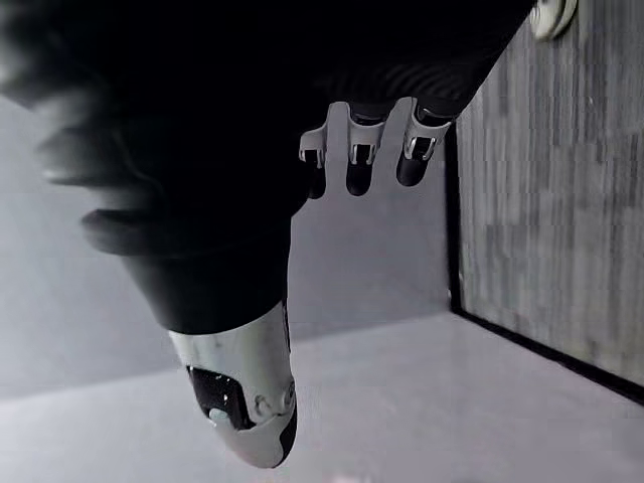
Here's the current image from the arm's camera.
From where this photo was taken, how far away is point <468, 225>? Round it. Answer: 90cm, roughly.
Range to point <531, 165>? Round it. Answer: The depth is 70cm.
Of the two, point <534, 309> and point <287, 343>, which one is farther back? Answer: That would be point <534, 309>.
Given point <328, 295> and point <69, 95>, return the one farther from the camera. Answer: Looks like point <328, 295>.
distance camera point <492, 301>
Round it. Answer: About 85cm from the camera.
Could you work out the distance between point <69, 95> and point <531, 165>? Round it. Answer: Straight line: 86cm.
Straight-line distance, point <328, 295> to point <287, 343>? Round it. Answer: It comes to 79cm.
